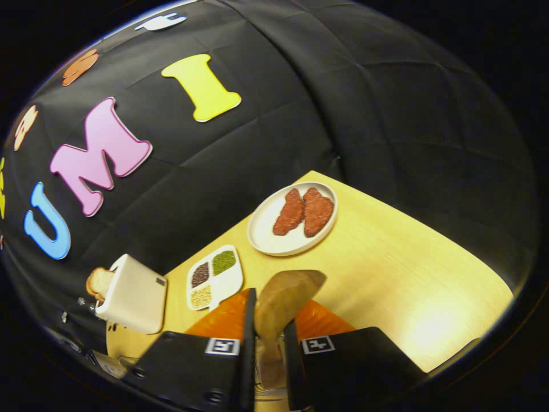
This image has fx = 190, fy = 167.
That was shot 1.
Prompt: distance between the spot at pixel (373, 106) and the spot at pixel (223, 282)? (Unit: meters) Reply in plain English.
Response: Approximately 0.741 m.

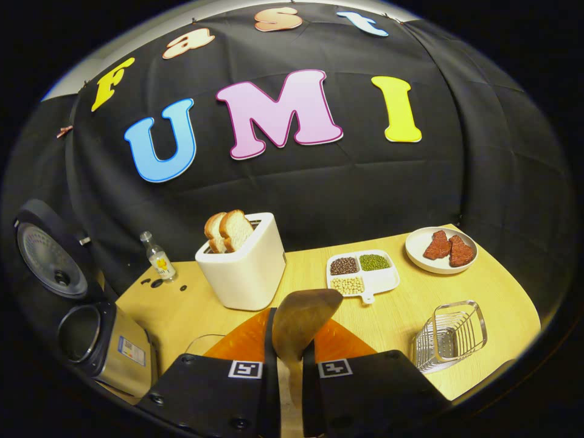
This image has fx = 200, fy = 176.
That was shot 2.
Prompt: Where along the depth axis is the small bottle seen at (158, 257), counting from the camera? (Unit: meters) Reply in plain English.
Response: Close to 0.486 m.

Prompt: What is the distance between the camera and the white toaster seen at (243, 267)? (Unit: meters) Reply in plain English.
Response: Depth: 0.319 m.

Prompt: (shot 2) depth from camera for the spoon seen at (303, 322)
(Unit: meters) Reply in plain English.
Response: Roughly 0.083 m.

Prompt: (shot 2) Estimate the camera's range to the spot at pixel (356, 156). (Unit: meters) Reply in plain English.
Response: Approximately 0.572 m.

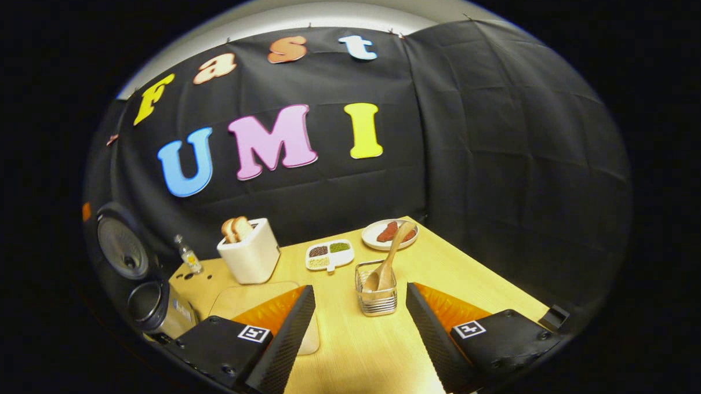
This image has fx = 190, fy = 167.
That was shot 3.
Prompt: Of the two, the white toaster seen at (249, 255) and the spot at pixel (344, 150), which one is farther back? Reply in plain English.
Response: The more distant is the spot at pixel (344, 150).

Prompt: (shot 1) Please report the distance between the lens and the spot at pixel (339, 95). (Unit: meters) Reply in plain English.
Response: Its depth is about 0.530 m.

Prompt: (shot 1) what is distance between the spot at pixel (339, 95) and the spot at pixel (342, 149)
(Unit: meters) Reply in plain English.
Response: Roughly 0.260 m in a straight line.

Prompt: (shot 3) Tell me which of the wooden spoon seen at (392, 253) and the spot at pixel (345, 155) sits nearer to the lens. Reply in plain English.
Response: The wooden spoon seen at (392, 253) sits closer.

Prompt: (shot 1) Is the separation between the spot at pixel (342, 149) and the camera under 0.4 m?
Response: no

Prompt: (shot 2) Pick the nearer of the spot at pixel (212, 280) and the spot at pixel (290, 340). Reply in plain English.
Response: The nearer one is the spot at pixel (290, 340).

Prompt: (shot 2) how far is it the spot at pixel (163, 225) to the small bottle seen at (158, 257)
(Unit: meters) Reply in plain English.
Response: Roughly 0.192 m.

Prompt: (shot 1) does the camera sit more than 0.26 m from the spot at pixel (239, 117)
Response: yes

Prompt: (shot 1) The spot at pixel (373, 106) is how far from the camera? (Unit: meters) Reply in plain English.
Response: About 0.481 m from the camera.

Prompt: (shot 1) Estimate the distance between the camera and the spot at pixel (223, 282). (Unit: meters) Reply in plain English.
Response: Maybe 0.329 m.

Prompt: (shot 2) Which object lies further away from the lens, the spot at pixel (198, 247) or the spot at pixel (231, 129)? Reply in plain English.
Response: The spot at pixel (198, 247) is farther.

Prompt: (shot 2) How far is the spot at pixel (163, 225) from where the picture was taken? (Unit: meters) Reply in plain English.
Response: I'd estimate 0.628 m.

